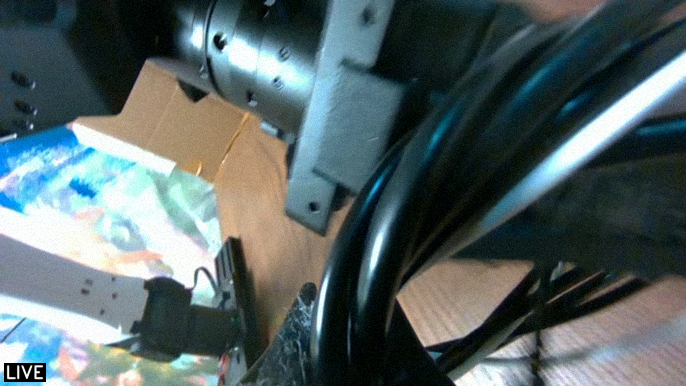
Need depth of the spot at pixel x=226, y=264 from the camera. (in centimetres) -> 60.7 centimeters
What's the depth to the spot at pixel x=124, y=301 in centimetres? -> 38.9 centimeters
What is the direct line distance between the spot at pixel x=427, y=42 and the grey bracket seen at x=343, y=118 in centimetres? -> 2.4 centimeters
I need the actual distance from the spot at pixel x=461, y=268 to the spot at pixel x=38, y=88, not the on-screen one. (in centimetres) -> 27.2 centimeters
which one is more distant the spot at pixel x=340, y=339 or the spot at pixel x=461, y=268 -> the spot at pixel x=461, y=268
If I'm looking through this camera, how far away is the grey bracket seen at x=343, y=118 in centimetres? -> 6.9 centimeters
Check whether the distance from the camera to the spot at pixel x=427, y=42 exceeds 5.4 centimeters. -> yes
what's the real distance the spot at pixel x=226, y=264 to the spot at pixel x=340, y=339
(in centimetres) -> 58.5 centimeters
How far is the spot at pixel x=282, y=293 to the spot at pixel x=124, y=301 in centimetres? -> 18.4 centimeters
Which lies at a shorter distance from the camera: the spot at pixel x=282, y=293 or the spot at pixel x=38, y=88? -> the spot at pixel x=38, y=88
